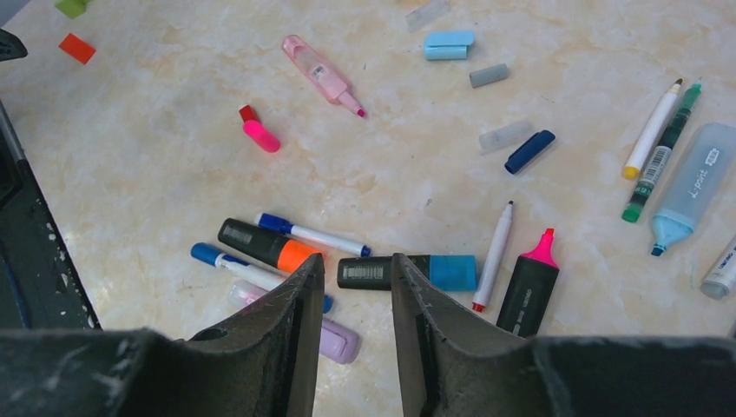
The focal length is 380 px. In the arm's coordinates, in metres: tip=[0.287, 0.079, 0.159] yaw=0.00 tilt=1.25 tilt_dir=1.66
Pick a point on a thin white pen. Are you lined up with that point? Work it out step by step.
Thin white pen: at (660, 115)
Going straight down, the gripper lands at: (412, 307)
Gap right in the picture ≈ 0.191 m
Gap up in the picture ≈ 0.128 m
Picture right, in the arm's axes = (cos(yaw), sin(yaw)) = (cos(0.00), sin(0.00)) = (1.000, 0.000)
Picture up, in the arm's axes = (-sin(yaw), cos(yaw)) = (0.000, 1.000)
Move = gap right × picture right + gap up × picture up = 0.191 × (1.000, 0.000) + 0.128 × (0.000, 1.000) = (0.191, 0.128) m
Goal = tip + move = (0.287, 0.079) + (0.191, 0.128) = (0.478, 0.207) m
Length of the move = √(0.191² + 0.128²) = 0.230 m
Lined up (within 0.02 m)? 0.230 ≥ 0.02, so no
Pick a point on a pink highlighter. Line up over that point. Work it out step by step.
Pink highlighter: at (318, 69)
Going straight down, the gripper lands at: (412, 307)
Gap right in the picture ≈ -0.080 m
Gap up in the picture ≈ 0.226 m
Picture right, in the arm's axes = (cos(yaw), sin(yaw)) = (cos(0.00), sin(0.00)) = (1.000, 0.000)
Picture up, in the arm's axes = (-sin(yaw), cos(yaw)) = (0.000, 1.000)
Move = gap right × picture right + gap up × picture up = -0.080 × (1.000, 0.000) + 0.226 × (0.000, 1.000) = (-0.080, 0.226) m
Goal = tip + move = (0.287, 0.079) + (-0.080, 0.226) = (0.207, 0.305) m
Length of the move = √((-0.080)² + 0.226²) = 0.240 m
Lined up already (within 0.02 m)? 0.240 ≥ 0.02, so no
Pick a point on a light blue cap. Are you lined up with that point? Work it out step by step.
Light blue cap: at (448, 43)
Going straight down, the gripper lands at: (412, 307)
Gap right in the picture ≈ 0.045 m
Gap up in the picture ≈ 0.223 m
Picture right, in the arm's axes = (cos(yaw), sin(yaw)) = (cos(0.00), sin(0.00)) = (1.000, 0.000)
Picture up, in the arm's axes = (-sin(yaw), cos(yaw)) = (0.000, 1.000)
Move = gap right × picture right + gap up × picture up = 0.045 × (1.000, 0.000) + 0.223 × (0.000, 1.000) = (0.045, 0.223) m
Goal = tip + move = (0.287, 0.079) + (0.045, 0.223) = (0.332, 0.302) m
Length of the move = √(0.045² + 0.223²) = 0.227 m
Lined up (within 0.02 m)? 0.227 ≥ 0.02, so no
